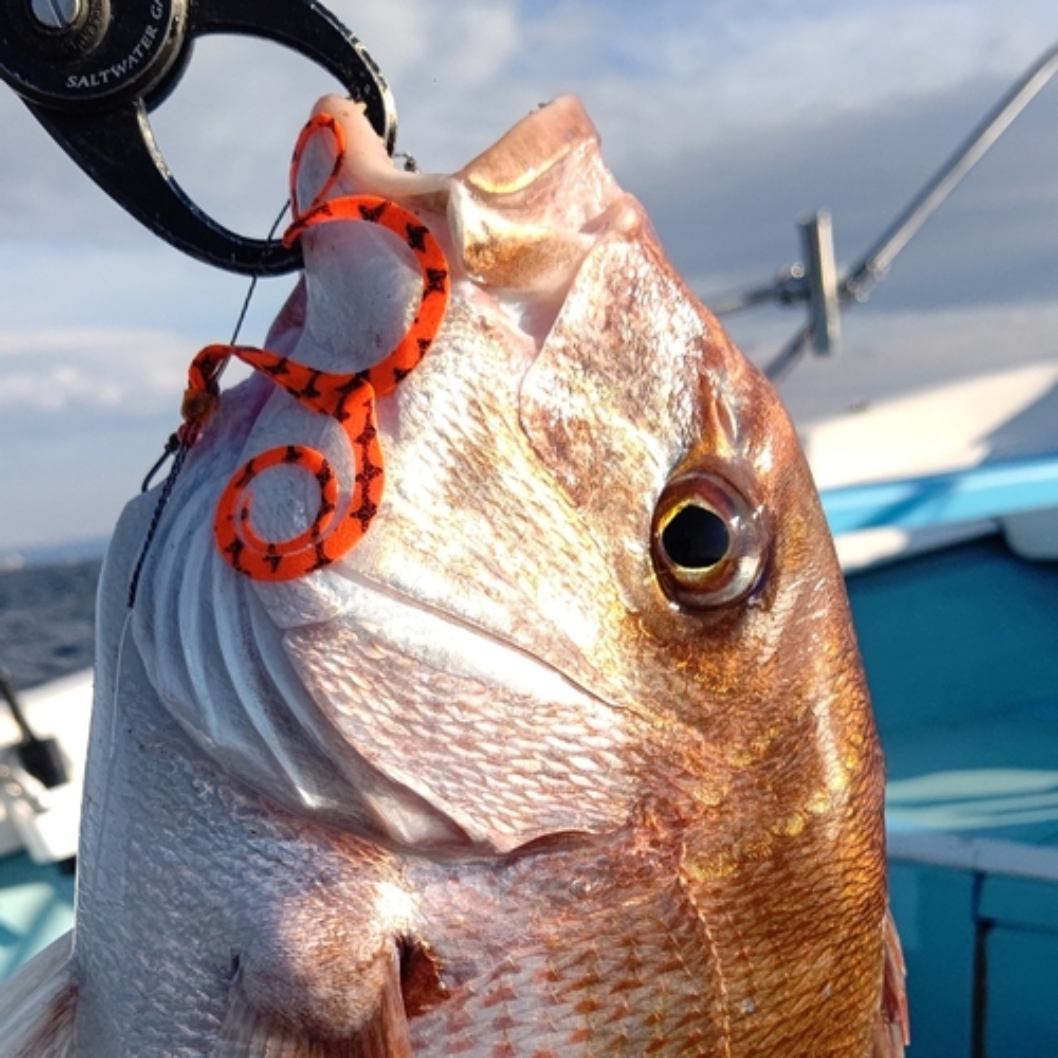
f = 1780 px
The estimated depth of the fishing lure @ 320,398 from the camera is three hundred thirteen millimetres.
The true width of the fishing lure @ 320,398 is thirty-two millimetres.
